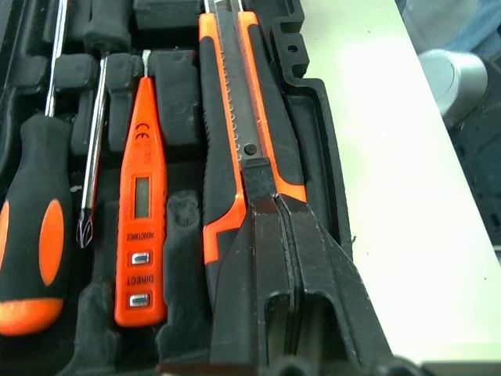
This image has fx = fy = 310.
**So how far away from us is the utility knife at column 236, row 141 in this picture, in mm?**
121 mm

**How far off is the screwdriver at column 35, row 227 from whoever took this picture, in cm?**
11.0 cm

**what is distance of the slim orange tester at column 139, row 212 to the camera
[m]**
0.116 m

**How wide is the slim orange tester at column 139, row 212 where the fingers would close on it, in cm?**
1.7 cm

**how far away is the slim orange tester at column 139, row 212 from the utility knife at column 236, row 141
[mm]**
45 mm

